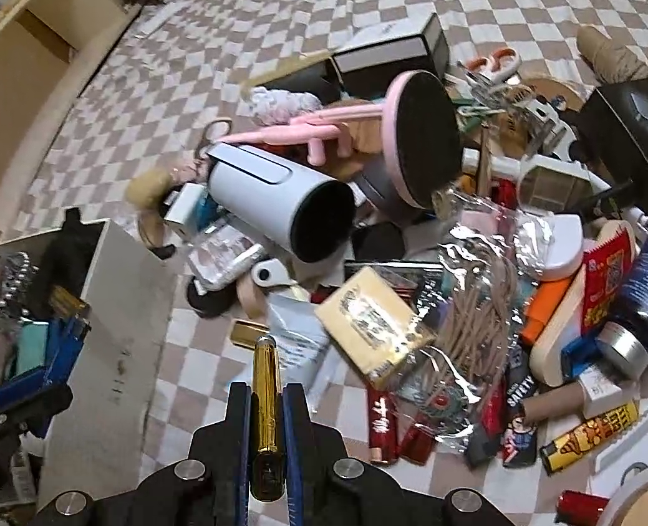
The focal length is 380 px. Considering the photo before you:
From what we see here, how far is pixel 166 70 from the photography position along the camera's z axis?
1.923 feet

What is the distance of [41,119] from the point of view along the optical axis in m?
0.719

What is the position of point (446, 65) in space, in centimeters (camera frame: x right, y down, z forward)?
(12.9, -19.9, 34.0)

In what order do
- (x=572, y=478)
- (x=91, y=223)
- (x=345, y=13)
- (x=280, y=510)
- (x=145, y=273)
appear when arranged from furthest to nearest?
(x=345, y=13)
(x=145, y=273)
(x=91, y=223)
(x=280, y=510)
(x=572, y=478)

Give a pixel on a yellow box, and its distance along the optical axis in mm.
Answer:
(369,329), 252 mm

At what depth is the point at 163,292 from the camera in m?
0.363

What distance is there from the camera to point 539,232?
0.237 meters

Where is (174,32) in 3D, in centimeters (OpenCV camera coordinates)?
(-28.3, -48.5, 65.1)

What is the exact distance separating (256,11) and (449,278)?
604 millimetres

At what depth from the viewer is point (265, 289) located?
33.1cm

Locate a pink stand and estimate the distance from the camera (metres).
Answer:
(419, 130), 0.232 metres

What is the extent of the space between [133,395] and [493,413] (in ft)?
0.978

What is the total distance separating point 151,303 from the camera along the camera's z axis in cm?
34.3

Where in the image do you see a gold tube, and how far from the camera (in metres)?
(266, 411), 0.099 metres

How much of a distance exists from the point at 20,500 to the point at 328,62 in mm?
501

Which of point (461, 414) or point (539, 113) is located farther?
point (539, 113)

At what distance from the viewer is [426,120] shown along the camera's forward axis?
9.33 inches

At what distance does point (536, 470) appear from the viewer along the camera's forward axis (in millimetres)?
200

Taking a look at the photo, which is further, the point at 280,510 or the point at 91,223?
the point at 91,223

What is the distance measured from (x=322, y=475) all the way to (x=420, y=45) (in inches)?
13.09
